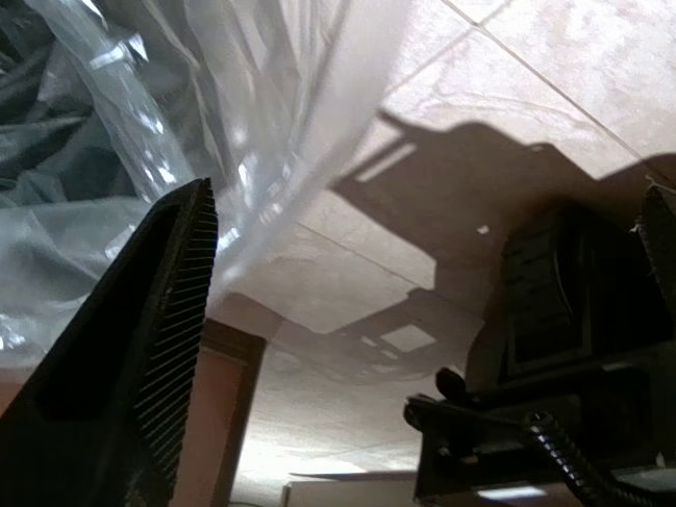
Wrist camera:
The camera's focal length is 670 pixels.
> Quick check: how far is the surface at (x=288, y=421) from the surface at (x=493, y=45) (inches)?
39.2
> The surface at (x=361, y=404) vs the surface at (x=589, y=301): is the first one nearer the camera?
Nope
> I'd like to know how much farther the surface at (x=288, y=421) is than the surface at (x=558, y=31) from where the camera is. [inches]
34.5
